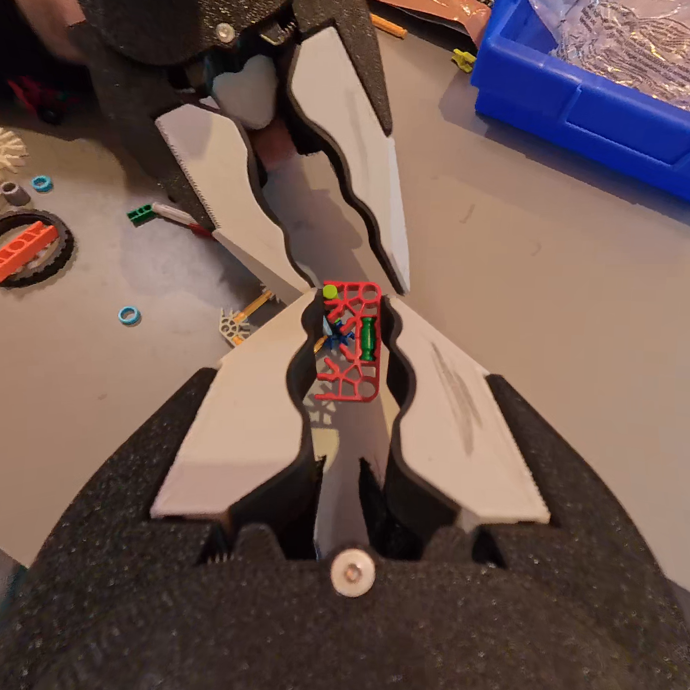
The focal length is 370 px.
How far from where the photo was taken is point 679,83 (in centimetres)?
23.0

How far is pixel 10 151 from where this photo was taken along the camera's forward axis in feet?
0.715

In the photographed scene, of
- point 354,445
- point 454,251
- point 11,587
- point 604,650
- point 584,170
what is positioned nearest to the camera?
point 604,650

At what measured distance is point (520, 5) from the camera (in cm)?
24.1

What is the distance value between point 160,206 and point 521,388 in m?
0.219

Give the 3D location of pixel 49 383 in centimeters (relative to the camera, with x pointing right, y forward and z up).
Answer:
(-13.4, 17.5, -1.7)

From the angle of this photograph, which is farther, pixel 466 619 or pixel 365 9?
pixel 365 9

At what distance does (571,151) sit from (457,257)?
5.39 inches

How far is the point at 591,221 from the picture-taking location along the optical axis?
9.30 inches

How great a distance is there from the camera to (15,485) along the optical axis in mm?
159

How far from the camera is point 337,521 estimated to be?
16.2 cm

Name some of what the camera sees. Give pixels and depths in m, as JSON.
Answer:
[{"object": "lime rod", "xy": [329, 291], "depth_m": 0.147}, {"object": "short dark green rod", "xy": [369, 338], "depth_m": 0.140}, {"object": "blue bin", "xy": [609, 108], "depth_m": 0.210}, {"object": "black tyre", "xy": [65, 247], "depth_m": 0.196}, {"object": "grey table", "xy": [561, 348], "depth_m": 0.200}]

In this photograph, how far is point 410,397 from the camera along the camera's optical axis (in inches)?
3.78

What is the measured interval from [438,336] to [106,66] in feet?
0.460

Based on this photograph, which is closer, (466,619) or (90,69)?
(466,619)

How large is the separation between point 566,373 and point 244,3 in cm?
21.1

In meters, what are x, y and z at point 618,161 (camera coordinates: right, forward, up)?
(0.183, 0.238, 0.123)

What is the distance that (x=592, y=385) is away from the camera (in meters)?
0.193
